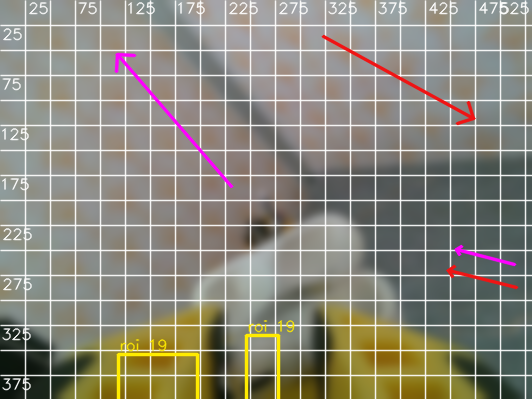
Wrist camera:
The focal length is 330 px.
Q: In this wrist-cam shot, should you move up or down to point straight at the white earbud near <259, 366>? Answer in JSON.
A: {"value": "down"}
